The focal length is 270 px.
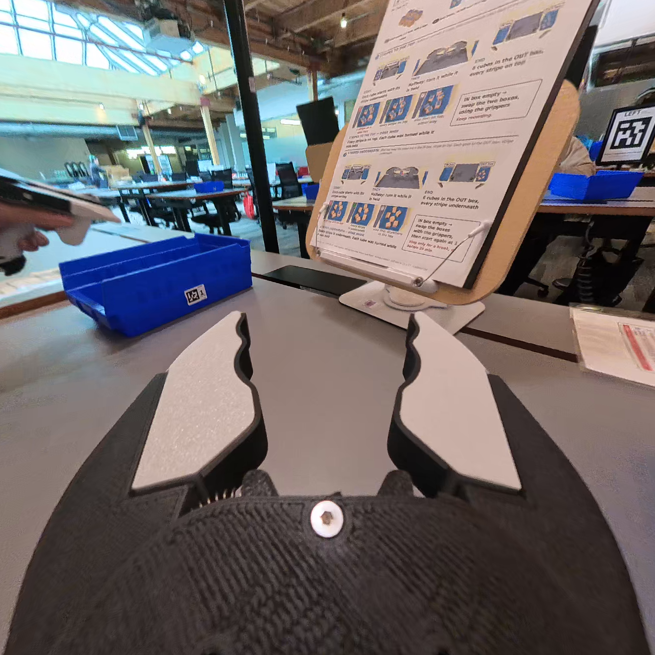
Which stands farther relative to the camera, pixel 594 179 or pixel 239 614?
pixel 594 179

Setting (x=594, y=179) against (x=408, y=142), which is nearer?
(x=408, y=142)

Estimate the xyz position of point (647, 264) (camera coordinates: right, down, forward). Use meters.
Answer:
(2.894, -0.573, 2.487)

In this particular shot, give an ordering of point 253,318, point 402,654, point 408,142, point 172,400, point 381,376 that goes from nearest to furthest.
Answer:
point 402,654 → point 172,400 → point 381,376 → point 408,142 → point 253,318

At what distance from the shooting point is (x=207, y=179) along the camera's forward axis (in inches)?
183.24

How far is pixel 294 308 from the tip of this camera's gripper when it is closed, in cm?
37.8

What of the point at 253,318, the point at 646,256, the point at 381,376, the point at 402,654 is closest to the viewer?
the point at 402,654

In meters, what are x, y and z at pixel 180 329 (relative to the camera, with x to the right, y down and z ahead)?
(-0.254, 0.003, 0.475)

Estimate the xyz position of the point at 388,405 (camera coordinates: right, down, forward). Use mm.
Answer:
(67, 84, 299)

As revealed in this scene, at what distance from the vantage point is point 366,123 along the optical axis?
16.72 inches

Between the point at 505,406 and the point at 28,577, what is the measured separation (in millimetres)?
106

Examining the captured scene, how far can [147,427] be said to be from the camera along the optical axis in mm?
71

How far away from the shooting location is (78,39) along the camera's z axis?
15.002 feet

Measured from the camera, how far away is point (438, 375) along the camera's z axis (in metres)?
0.088

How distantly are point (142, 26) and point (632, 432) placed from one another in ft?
20.733

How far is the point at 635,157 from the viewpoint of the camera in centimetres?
169.5

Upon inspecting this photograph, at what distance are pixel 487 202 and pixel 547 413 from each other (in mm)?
227

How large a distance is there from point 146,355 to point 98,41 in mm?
7326

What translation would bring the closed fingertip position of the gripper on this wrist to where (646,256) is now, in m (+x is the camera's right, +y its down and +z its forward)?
(3.056, -0.674, 2.489)

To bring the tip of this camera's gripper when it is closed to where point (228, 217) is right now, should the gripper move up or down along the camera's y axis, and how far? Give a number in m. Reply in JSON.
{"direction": "up", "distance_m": 1.446}

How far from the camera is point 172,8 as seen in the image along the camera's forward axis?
4013 millimetres

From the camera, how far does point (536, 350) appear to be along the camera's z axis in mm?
367

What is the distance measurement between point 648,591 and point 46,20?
785.0cm

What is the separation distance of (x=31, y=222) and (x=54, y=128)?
23.882 feet

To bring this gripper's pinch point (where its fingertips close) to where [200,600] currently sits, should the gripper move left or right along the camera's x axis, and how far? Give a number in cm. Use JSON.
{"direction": "left", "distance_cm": 1.9}

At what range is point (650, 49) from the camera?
4491mm

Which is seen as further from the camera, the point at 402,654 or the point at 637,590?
the point at 637,590
